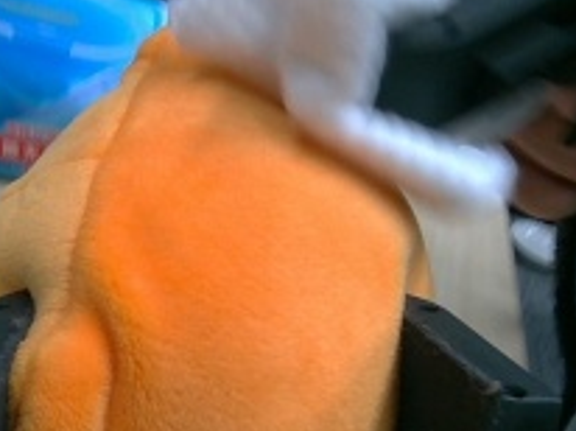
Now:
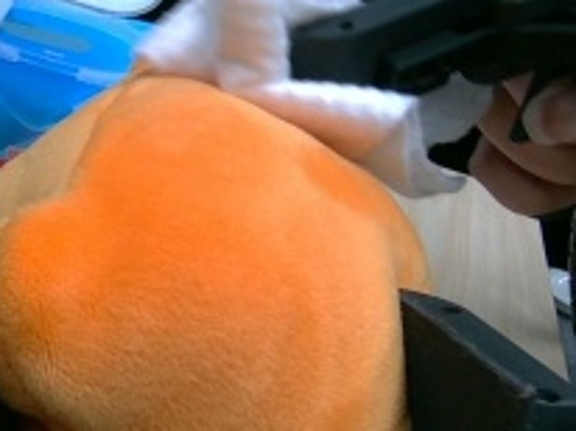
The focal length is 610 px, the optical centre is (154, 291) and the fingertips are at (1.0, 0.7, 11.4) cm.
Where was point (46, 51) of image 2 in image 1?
[39, 25]
